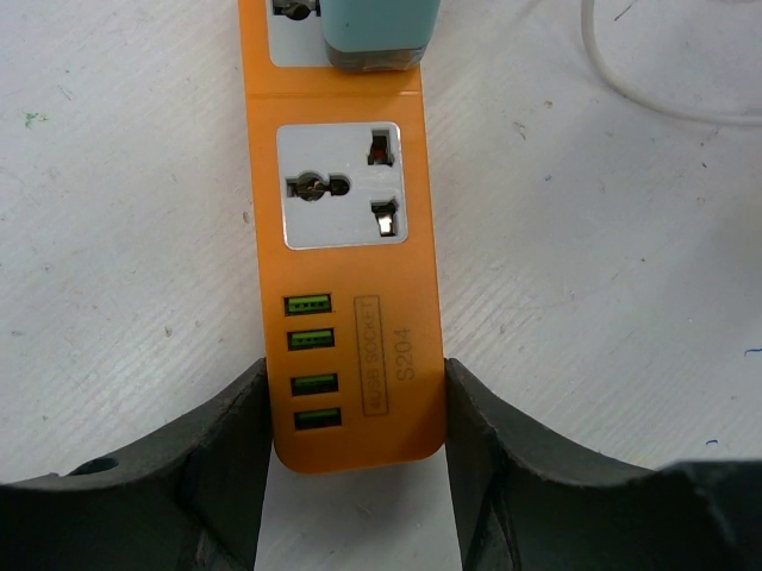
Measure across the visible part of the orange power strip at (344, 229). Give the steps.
True size ~ 11.0 cm
Opposite edges: (332, 68), (363, 467)
Size in pixels = sqrt((363 - 332)**2 + (467 - 68)**2) = 400 px
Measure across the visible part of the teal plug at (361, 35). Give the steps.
True size ~ 2.7 cm
Opposite edges: (323, 35), (431, 35)
Size in pixels = 431 - 323 = 108 px
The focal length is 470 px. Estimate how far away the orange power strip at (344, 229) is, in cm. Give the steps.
Distance from the camera = focal length * true size / size in pixels = 470 * 11.0 / 400 = 12.9 cm
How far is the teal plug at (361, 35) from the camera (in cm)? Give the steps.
Distance from the camera = focal length * true size / size in pixels = 470 * 2.7 / 108 = 11.8 cm
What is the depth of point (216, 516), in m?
0.087
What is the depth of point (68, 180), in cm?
14.3
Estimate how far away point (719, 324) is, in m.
0.180
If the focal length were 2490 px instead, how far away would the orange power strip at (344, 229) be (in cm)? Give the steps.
Distance from the camera = focal length * true size / size in pixels = 2490 * 11.0 / 400 = 68.5 cm
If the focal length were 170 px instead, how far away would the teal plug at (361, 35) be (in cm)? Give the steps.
Distance from the camera = focal length * true size / size in pixels = 170 * 2.7 / 108 = 4.3 cm
